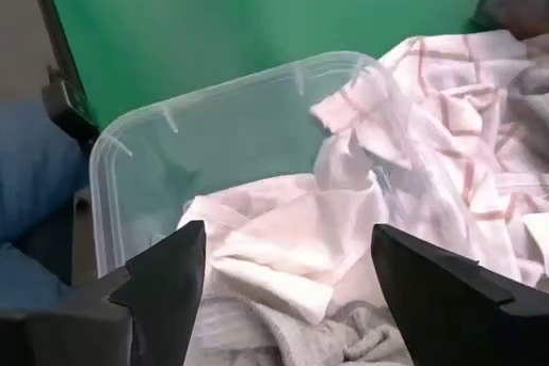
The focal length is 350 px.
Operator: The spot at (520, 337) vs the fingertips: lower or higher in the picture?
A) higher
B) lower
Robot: B) lower
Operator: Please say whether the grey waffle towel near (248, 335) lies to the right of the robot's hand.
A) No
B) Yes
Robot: A) No
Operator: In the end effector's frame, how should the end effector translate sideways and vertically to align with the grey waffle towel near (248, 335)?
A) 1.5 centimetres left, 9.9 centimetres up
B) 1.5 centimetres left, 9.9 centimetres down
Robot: B) 1.5 centimetres left, 9.9 centimetres down
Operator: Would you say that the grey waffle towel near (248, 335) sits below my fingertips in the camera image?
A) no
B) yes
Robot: B) yes
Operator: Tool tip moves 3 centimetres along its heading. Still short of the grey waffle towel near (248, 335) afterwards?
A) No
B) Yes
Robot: B) Yes
